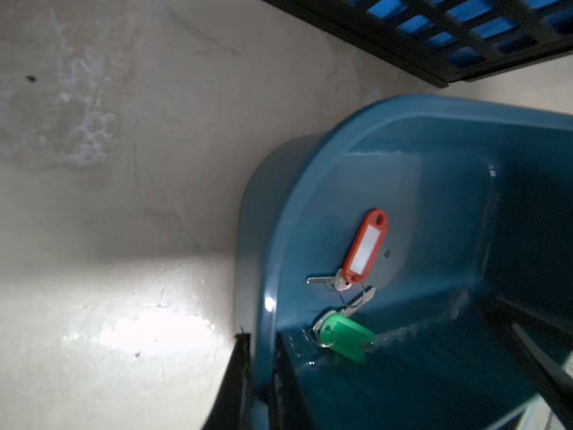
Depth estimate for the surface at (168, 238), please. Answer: 11.0 cm
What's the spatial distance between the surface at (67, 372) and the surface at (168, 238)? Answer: 7.0 cm
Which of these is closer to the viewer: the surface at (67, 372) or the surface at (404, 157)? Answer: the surface at (67, 372)
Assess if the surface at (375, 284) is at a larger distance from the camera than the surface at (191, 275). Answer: yes
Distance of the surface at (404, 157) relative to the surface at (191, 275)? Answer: 14.7 cm
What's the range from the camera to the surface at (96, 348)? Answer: 10.4 cm
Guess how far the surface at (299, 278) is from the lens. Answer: 14.7 cm
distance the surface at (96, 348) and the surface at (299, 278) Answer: 10.6 cm
